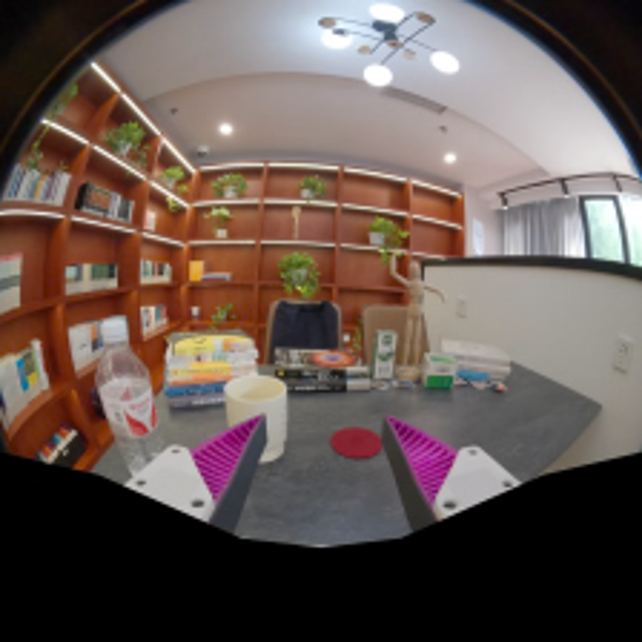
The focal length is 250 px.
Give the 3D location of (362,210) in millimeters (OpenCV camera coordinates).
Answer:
(435, -1183, 2508)

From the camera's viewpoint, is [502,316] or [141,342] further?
[141,342]

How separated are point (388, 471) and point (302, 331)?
93.1 centimetres

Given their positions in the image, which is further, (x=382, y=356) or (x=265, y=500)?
(x=382, y=356)

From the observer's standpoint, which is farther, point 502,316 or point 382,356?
point 502,316

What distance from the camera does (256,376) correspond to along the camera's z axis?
0.369m

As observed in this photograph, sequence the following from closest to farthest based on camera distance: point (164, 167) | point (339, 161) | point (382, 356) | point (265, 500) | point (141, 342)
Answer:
point (265, 500) < point (382, 356) < point (141, 342) < point (164, 167) < point (339, 161)

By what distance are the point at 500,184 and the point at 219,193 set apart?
10.741ft

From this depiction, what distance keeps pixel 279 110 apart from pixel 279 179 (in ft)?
3.097

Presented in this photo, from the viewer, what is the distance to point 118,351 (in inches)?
7.12

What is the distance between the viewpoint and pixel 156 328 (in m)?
1.985

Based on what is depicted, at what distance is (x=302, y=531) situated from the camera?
19.8cm

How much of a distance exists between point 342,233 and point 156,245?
1944mm

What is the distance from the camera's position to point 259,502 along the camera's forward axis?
23.8 cm

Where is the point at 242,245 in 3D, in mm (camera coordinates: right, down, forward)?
(-851, -799, 2494)

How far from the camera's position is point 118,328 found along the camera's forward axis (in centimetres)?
18.7

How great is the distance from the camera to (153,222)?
172.6cm

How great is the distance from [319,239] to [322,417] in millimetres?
2316

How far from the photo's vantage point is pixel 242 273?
2546 mm

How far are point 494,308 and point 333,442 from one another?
95.1 cm

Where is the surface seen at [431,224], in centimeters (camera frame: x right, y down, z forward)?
(132.0, -115.2, 267.8)

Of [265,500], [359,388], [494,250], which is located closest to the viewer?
[265,500]

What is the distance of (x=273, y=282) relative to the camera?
8.261 ft
